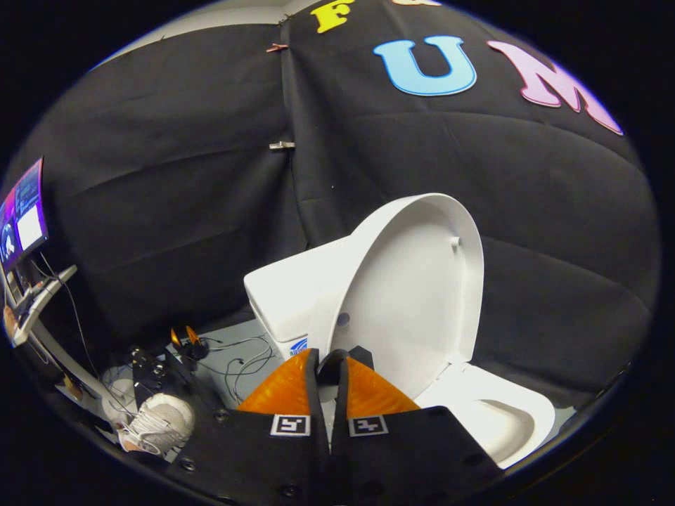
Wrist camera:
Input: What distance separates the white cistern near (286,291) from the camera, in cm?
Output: Its depth is about 24.2 centimetres.
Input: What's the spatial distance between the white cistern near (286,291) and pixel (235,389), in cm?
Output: They're about 82.4 centimetres apart.
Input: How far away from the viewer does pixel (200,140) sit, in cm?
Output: 72.2 centimetres from the camera.
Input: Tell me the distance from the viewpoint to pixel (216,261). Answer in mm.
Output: Looks like 924 millimetres.
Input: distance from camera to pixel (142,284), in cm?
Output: Pixel (142,284) sits about 72.1 centimetres away.
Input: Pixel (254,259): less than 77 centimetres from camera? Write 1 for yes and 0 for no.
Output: 0
